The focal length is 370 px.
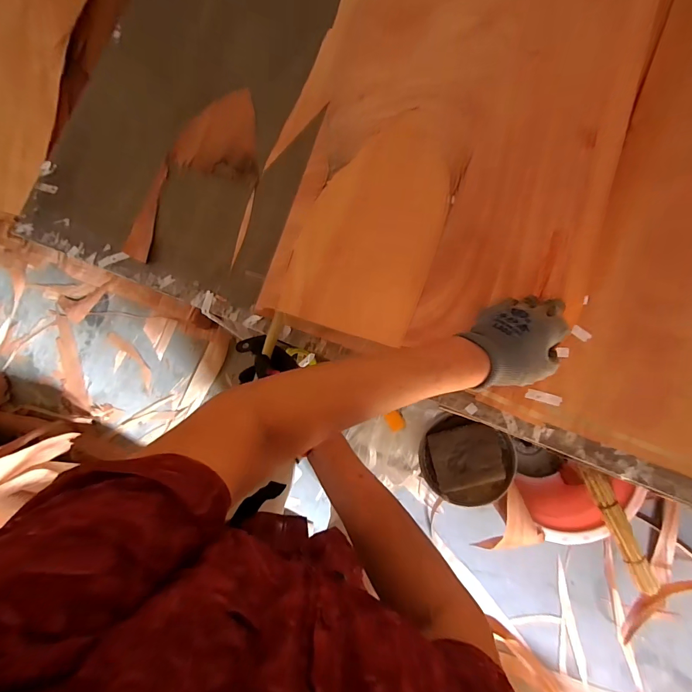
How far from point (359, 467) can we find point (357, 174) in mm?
400

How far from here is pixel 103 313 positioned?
139.9 cm

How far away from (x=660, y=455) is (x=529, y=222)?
0.35m

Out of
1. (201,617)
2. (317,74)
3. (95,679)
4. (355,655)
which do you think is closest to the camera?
(95,679)

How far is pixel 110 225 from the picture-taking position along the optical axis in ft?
2.03

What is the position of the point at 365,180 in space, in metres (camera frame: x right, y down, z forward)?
(0.028, -0.237, 0.524)

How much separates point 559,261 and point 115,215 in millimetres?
693

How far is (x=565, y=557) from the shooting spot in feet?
3.80

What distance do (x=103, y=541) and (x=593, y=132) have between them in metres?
0.69

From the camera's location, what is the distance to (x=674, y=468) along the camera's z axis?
0.48 m

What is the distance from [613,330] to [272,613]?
531mm

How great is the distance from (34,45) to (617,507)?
1.98 meters

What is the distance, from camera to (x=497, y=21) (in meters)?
0.55

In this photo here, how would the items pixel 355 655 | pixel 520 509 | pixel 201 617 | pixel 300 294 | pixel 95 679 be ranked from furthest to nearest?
pixel 520 509 > pixel 300 294 > pixel 355 655 > pixel 201 617 > pixel 95 679

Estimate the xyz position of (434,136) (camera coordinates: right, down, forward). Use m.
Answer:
(0.129, -0.307, 0.537)

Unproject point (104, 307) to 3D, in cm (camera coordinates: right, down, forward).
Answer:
(-92.0, -14.6, 140.0)

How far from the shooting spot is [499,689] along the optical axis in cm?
28.1

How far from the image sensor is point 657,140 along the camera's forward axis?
1.708 ft

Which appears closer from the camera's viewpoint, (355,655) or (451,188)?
(355,655)

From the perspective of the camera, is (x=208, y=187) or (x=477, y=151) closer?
(x=477, y=151)

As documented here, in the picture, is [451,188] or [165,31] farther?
[165,31]

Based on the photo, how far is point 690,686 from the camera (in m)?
1.07

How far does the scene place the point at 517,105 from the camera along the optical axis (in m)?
0.53
